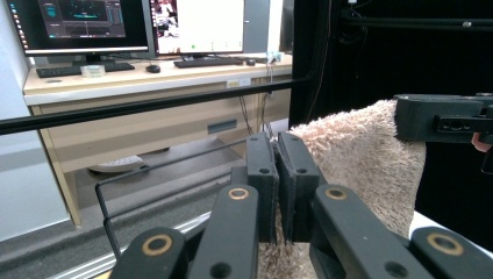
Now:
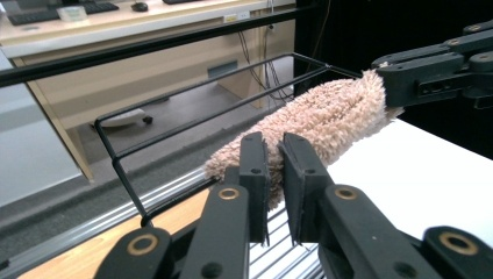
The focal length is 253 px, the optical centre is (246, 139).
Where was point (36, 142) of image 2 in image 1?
[33, 183]
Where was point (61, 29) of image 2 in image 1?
[80, 84]
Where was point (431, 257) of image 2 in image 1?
on the gripper
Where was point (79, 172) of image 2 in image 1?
[68, 217]
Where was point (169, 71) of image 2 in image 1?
[171, 125]
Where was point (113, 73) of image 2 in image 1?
[119, 124]
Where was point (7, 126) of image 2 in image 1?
[9, 166]
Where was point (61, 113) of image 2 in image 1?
[63, 157]
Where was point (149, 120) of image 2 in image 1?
[146, 169]
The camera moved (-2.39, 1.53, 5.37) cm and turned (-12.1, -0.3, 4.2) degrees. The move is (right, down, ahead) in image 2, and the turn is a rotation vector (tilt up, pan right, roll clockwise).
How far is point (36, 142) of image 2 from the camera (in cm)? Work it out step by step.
In image 1: (33, 183)
Lens distortion: small
With the camera's turn undone = (33, 183) rotated by (12.1, 0.3, -4.2) degrees = (41, 144)
Disparity in x = 41 − 36 = 5 px, too small to triangulate
Depth ≈ 110.3 cm
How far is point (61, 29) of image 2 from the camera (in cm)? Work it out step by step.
In image 1: (80, 84)
Lens distortion: small
With the camera's turn undone = (80, 84) rotated by (12.1, 0.3, -4.2) degrees = (65, 38)
Disparity in y = 38 − 29 = 9 px, too small to triangulate
Depth ≈ 98.8 cm
